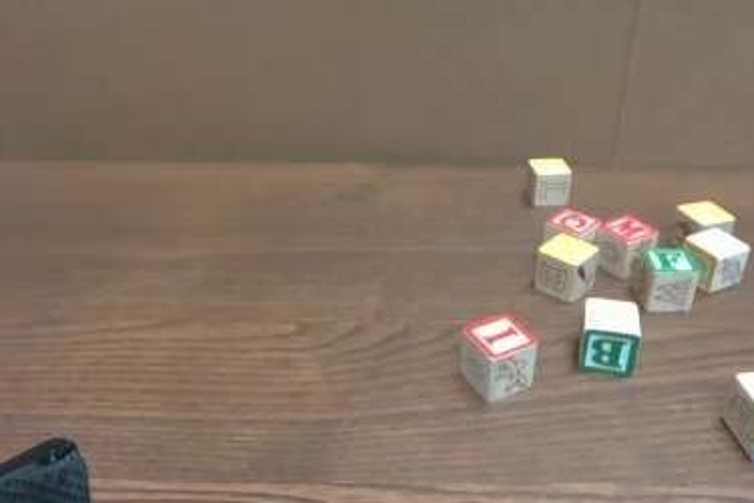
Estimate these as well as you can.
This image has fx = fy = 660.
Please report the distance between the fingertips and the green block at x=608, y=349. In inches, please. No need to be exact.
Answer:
11 inches
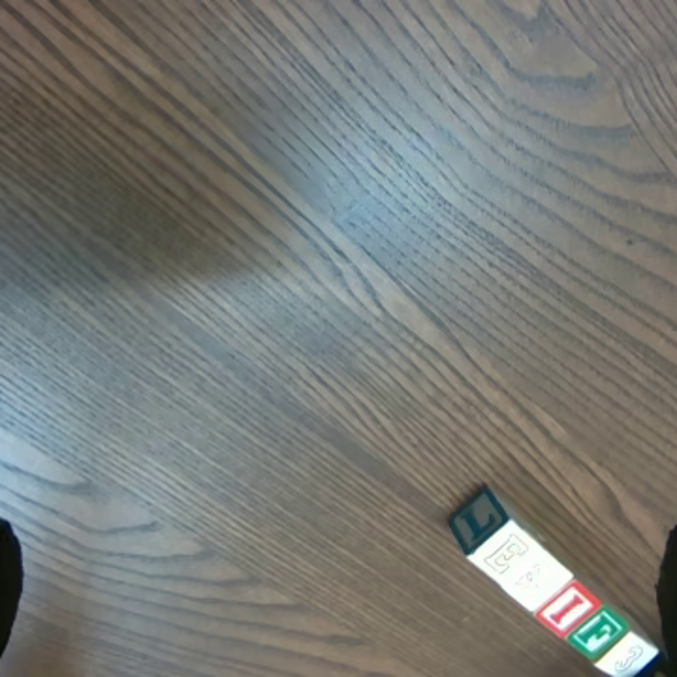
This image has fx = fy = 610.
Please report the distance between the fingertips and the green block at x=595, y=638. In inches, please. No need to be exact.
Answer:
12 inches
